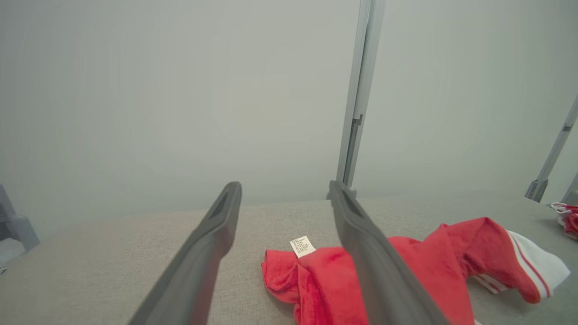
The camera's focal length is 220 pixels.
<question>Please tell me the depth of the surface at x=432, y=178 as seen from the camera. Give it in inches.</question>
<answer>34.3</answer>
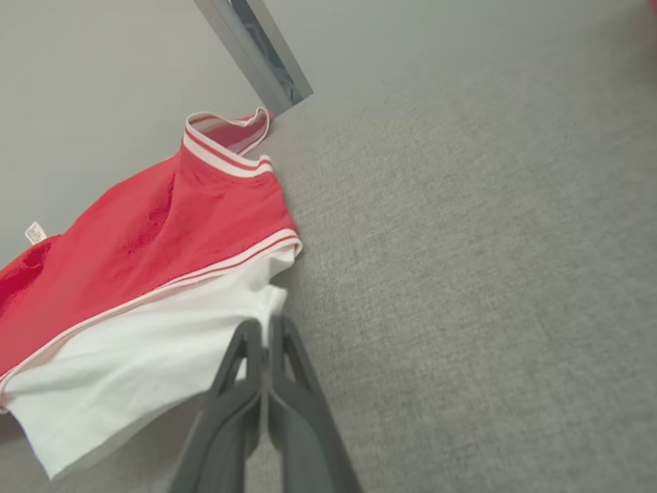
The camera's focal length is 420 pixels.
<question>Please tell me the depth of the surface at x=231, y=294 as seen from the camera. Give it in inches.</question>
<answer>6.4</answer>
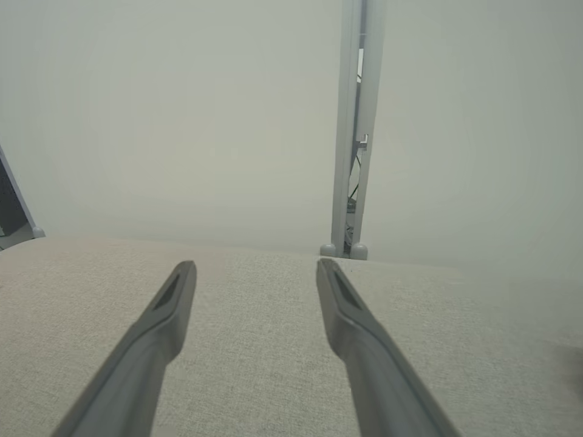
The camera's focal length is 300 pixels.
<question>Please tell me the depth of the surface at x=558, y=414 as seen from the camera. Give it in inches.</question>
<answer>9.6</answer>
